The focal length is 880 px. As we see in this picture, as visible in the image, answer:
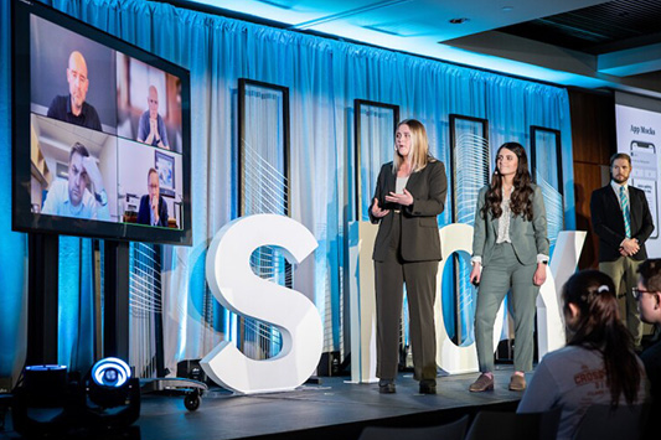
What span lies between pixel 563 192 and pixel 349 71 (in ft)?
8.85

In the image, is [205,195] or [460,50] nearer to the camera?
[205,195]

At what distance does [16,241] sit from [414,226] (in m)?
2.24

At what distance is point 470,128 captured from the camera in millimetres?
7673

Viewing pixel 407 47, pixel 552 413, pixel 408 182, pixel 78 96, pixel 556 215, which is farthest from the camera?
pixel 556 215

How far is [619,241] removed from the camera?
688 cm

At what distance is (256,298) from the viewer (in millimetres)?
5048

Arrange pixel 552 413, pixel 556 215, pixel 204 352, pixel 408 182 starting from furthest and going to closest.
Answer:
1. pixel 556 215
2. pixel 204 352
3. pixel 408 182
4. pixel 552 413

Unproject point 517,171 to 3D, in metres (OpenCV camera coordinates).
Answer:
(1.05, -0.27, 4.96)

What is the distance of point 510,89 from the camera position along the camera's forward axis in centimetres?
817

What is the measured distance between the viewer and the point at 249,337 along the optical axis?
20.0ft

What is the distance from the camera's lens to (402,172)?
490 cm

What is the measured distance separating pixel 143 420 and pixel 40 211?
0.98 metres

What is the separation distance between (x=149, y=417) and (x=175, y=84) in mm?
1907

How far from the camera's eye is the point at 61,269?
199 inches

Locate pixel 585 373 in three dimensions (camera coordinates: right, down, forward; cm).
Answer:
(68, 41, 235)

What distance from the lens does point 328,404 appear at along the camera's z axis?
432 cm

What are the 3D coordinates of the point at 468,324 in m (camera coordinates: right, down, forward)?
(1.16, 0.88, 7.45)

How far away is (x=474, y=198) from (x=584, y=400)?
539 cm

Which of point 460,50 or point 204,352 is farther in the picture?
point 460,50

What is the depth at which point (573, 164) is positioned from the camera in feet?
28.2

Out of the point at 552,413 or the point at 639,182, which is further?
the point at 639,182

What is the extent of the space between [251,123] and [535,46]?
294cm
